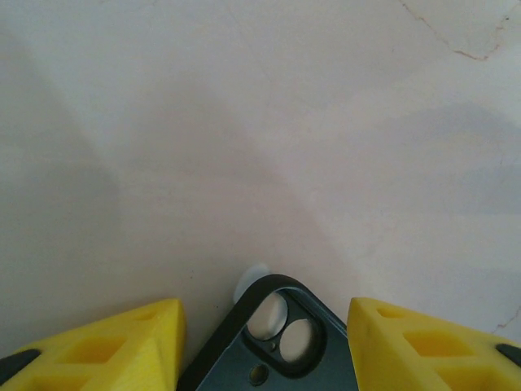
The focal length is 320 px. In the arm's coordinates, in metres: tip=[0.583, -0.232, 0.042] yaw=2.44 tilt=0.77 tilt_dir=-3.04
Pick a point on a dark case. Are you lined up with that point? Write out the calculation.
Dark case: pixel (277, 350)
Spot straight below the gripper: (252, 308)
Gap right in the image ≈ 0.014 m
Gap up in the image ≈ -0.018 m
Image right, in the arm's axes = (cos(yaw), sin(yaw)) = (cos(2.44), sin(2.44)) = (-0.764, 0.645)
Image up, in the arm's axes = (-sin(yaw), cos(yaw)) = (-0.645, -0.764)
Move = gap right × image right + gap up × image up = 0.014 × (-0.764, 0.645) + (-0.018) × (-0.645, -0.764) = (0.001, 0.023) m
Goal = tip + move = (0.583, -0.232) + (0.001, 0.023) = (0.584, -0.209) m
Distance to move = √(0.001² + 0.023²) = 0.023 m
Lined up (within 0.02 m)? 0.023 ≥ 0.02, so no
